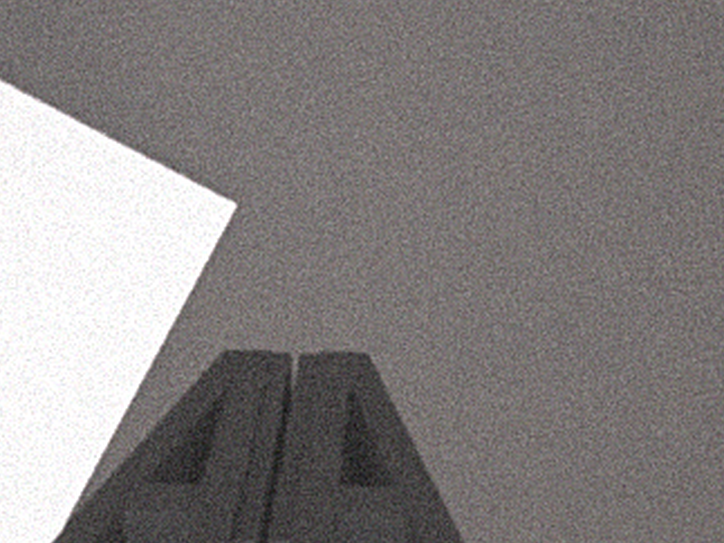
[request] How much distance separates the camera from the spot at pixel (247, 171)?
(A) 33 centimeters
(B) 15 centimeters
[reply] B
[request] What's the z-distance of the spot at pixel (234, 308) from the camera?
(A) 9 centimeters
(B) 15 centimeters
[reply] B
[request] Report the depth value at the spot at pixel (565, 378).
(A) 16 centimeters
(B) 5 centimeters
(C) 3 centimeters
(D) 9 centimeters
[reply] A
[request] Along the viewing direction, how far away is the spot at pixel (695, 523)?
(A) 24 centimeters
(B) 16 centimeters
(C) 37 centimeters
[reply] B
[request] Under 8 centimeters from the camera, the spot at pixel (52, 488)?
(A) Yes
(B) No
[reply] B
